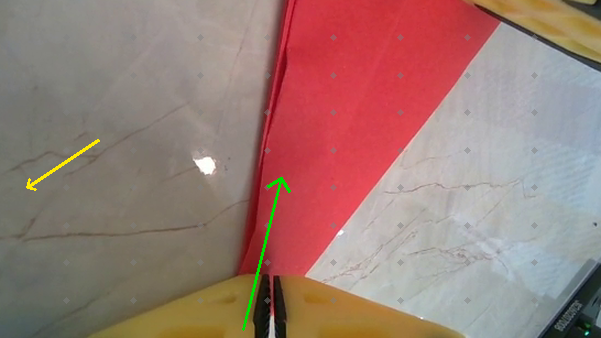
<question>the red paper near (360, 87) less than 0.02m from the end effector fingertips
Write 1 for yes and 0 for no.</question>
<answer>0</answer>
